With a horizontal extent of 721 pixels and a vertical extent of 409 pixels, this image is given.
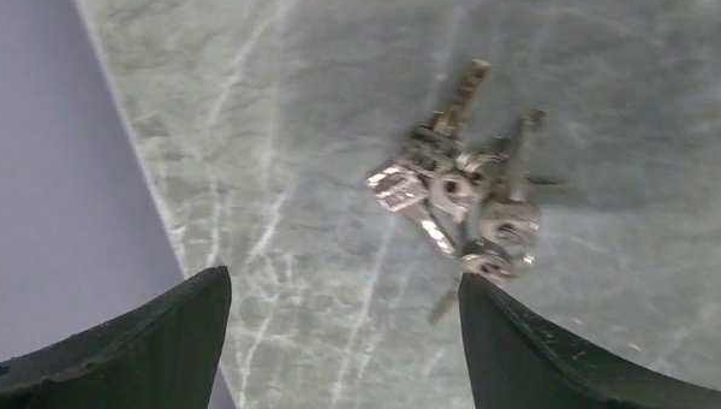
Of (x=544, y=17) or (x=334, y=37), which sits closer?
(x=544, y=17)

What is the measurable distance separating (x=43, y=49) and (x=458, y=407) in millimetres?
221

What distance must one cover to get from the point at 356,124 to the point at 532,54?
59 millimetres

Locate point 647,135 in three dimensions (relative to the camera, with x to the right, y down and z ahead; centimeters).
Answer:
(8.2, -2.0, 14.7)

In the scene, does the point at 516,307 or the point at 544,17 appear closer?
the point at 516,307

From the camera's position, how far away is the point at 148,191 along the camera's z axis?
22.1 centimetres

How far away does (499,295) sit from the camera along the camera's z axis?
0.118m

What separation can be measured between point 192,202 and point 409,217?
92mm

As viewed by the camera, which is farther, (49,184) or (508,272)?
(49,184)

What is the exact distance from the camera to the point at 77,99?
0.675 feet

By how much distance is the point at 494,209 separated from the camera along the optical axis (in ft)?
0.569

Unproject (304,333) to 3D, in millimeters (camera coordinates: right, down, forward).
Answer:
(-25, 58, 233)

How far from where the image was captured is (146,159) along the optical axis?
213 millimetres

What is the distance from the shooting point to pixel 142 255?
239 millimetres

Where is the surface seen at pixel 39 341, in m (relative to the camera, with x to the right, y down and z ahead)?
(-0.128, 0.055, 0.205)

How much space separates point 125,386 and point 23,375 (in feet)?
0.054

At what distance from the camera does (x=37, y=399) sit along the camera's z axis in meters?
0.061

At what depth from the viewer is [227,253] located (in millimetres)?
224

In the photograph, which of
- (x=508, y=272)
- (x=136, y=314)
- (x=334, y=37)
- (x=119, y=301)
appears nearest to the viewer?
(x=136, y=314)

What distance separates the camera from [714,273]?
0.160m

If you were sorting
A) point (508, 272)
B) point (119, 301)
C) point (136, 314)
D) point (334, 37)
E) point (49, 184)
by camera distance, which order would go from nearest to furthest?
point (136, 314) → point (334, 37) → point (508, 272) → point (49, 184) → point (119, 301)

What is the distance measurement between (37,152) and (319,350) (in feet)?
0.463

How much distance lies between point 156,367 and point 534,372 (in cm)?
6.7
